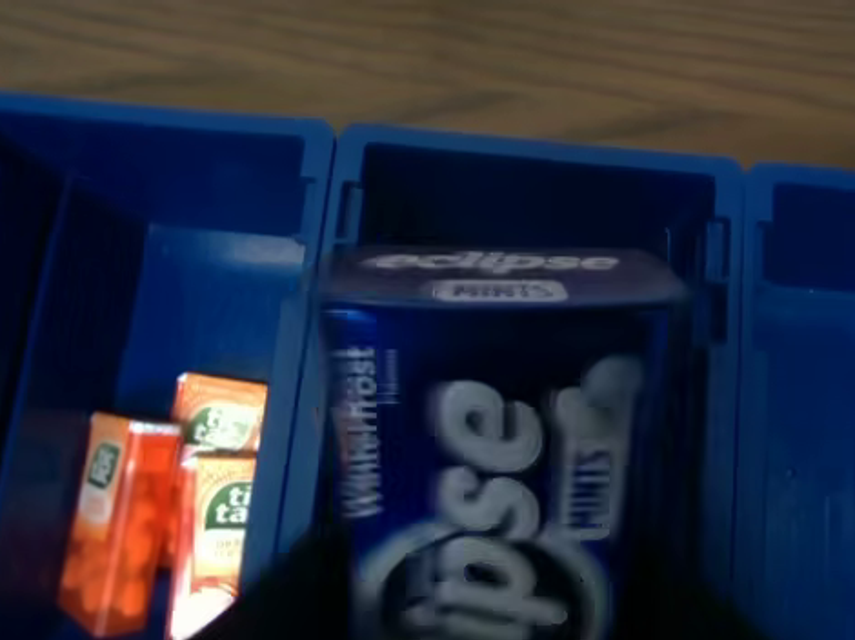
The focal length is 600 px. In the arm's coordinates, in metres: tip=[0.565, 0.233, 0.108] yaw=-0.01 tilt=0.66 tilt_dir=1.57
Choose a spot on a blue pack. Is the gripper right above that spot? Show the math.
Blue pack: pixel (499, 346)
Where the gripper would land: (491, 515)
Offset right in the picture ~ 0.001 m
Offset up in the picture ~ 0.024 m
Picture right, in the arm's axes = (cos(yaw), sin(yaw)) = (cos(-0.01), sin(-0.01)) = (1.000, -0.010)
Picture up, in the arm's axes = (-sin(yaw), cos(yaw)) = (0.010, 1.000)
Move = offset right * picture right + offset up * picture up = 0.001 * (1.000, -0.010) + 0.024 * (0.010, 1.000) = (0.001, 0.024) m
Goal = tip + move = (0.565, 0.233) + (0.001, 0.024) = (0.566, 0.257) m
Distance to move = sqrt(0.001**2 + 0.024**2) = 0.024 m
Lined up (within 0.02 m)? 0.024 >= 0.02, so no
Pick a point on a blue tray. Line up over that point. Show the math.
Blue tray: pixel (126, 230)
Where the gripper would land: (491, 515)
Offset right in the picture ~ -0.127 m
Offset up in the picture ~ 0.078 m
Picture right, in the arm's axes = (cos(yaw), sin(yaw)) = (cos(-0.01), sin(-0.01)) = (1.000, -0.010)
Picture up, in the arm's axes = (-sin(yaw), cos(yaw)) = (0.010, 1.000)
Move = offset right * picture right + offset up * picture up = -0.127 * (1.000, -0.010) + 0.078 * (0.010, 1.000) = (-0.126, 0.079) m
Goal = tip + move = (0.565, 0.233) + (-0.126, 0.079) = (0.439, 0.312) m
Distance to move = sqrt((-0.126)**2 + 0.079**2) = 0.149 m
Lined up to begin with (within 0.02 m)? 0.149 >= 0.02, so no
